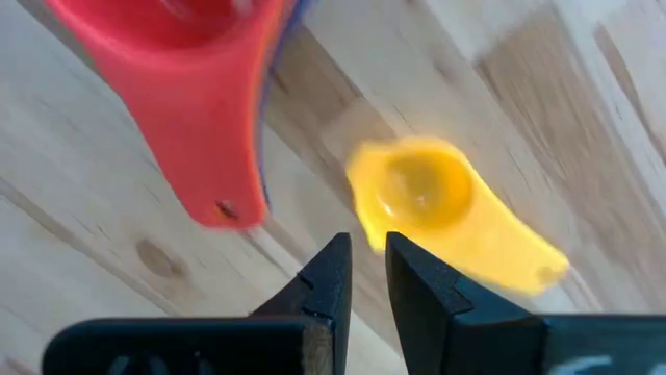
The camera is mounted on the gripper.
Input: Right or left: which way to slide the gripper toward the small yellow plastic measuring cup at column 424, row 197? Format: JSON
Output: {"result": "right"}
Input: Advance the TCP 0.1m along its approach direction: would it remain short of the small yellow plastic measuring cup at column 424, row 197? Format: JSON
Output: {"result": false}
